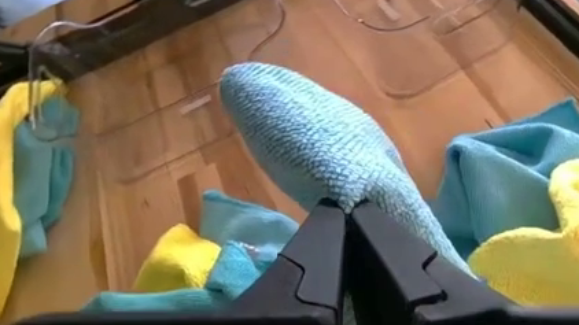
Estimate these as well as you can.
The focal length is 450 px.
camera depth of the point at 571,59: 40.6 cm.
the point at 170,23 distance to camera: 58.4 cm.
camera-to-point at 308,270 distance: 7.0 cm.
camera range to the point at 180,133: 49.9 cm.
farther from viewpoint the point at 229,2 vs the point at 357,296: The point at 229,2.
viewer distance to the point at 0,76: 61.6 cm.
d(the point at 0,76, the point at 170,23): 25.0 cm.
